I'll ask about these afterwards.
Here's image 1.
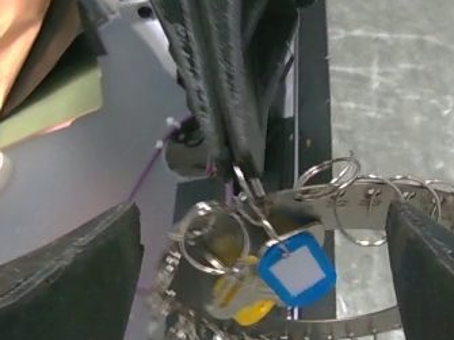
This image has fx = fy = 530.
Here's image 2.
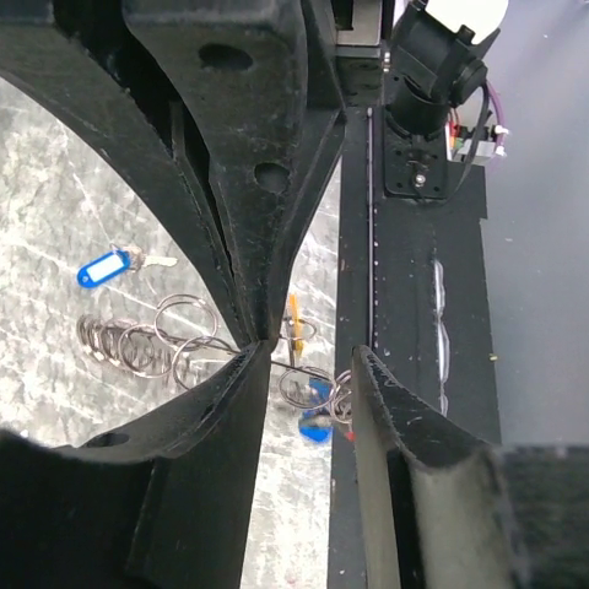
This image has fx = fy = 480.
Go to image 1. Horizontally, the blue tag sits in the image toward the right.
